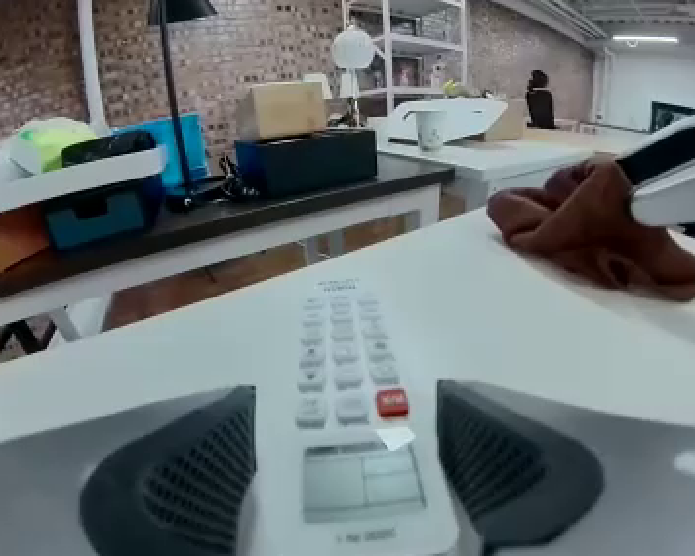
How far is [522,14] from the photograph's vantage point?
3042mm

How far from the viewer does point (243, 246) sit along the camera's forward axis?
15.93 inches

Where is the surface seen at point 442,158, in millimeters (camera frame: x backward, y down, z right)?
(-574, -246, 201)

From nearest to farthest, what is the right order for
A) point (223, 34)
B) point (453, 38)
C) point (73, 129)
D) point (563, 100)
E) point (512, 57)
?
point (73, 129) < point (223, 34) < point (453, 38) < point (512, 57) < point (563, 100)

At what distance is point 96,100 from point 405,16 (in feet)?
9.382

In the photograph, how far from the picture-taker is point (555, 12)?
305.2cm

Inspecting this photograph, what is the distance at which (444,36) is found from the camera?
2547mm

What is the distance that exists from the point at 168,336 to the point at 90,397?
0.055 meters

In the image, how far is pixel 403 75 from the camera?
209.2 centimetres

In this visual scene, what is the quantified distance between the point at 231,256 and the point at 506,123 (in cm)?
94.6

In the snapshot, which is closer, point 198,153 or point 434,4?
point 198,153

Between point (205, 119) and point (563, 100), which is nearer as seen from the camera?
point (205, 119)

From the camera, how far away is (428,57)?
255.3 cm

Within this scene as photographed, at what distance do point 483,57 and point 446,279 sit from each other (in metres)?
4.417

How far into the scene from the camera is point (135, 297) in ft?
5.130

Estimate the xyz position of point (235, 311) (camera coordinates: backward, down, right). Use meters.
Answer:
(-0.181, 0.022, -0.071)

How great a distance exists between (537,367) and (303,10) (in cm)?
293.0

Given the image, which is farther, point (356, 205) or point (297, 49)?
point (297, 49)

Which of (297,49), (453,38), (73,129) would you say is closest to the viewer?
(73,129)

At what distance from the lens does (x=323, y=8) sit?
1.954 m

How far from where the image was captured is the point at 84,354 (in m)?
0.144

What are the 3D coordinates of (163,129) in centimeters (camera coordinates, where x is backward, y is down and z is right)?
(-50.9, -30.5, -38.8)

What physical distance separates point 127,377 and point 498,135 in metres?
1.063
